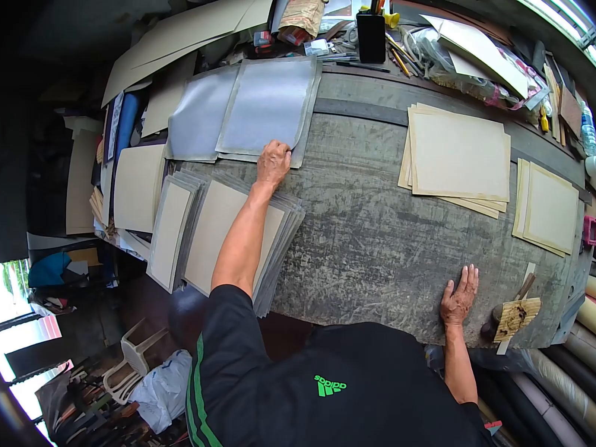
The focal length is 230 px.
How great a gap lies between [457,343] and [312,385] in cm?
41.8

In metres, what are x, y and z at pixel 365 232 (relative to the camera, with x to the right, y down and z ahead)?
(0.165, 0.022, 0.547)

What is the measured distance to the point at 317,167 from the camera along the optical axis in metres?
0.571

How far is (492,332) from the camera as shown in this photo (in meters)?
0.405

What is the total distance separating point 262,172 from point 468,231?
53.6 cm

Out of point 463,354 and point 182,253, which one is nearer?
point 463,354

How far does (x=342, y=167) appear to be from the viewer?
0.554m

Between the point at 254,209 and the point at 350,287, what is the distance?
1.026ft

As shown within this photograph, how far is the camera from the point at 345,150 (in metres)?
0.549

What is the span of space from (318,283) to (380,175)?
31.8cm

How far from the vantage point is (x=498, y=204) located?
0.442 meters

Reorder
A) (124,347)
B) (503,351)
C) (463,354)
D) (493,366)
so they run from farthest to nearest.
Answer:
(124,347)
(493,366)
(503,351)
(463,354)

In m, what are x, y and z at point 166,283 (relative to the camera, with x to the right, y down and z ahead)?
(-0.415, 0.179, 0.613)

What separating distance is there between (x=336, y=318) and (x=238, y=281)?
326 mm

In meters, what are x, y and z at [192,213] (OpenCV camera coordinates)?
(-0.302, -0.031, 0.604)

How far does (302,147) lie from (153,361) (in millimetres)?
2205

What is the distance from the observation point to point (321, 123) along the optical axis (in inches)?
22.07

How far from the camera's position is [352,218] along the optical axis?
554mm

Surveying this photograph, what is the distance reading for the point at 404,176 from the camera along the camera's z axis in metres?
0.514

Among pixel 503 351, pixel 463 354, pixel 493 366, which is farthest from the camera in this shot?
pixel 493 366

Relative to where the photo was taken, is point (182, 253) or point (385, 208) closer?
point (385, 208)

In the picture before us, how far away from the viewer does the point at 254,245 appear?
423mm
